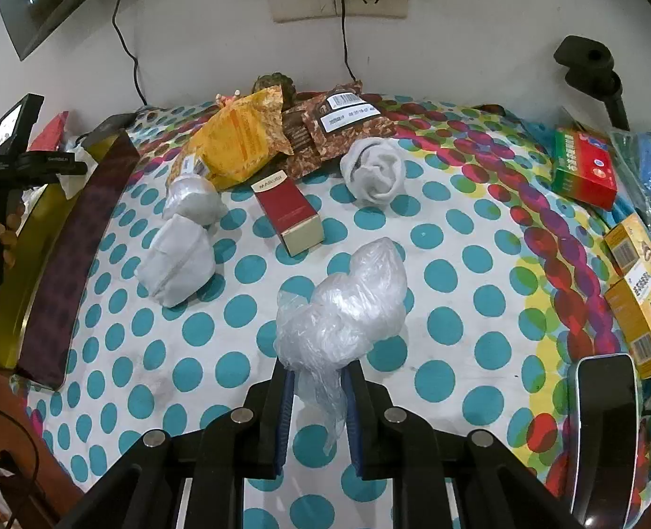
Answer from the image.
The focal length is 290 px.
1. Checking: how far is the red carton at (291, 215) from my camera right now, in inches? No need to be exact.
7 in
2. What is the depth value of the spot at pixel (138, 410), in inches? No need to be exact.
6 in
3. Is the spot at pixel (323, 339) less than 8 in from the camera?
yes
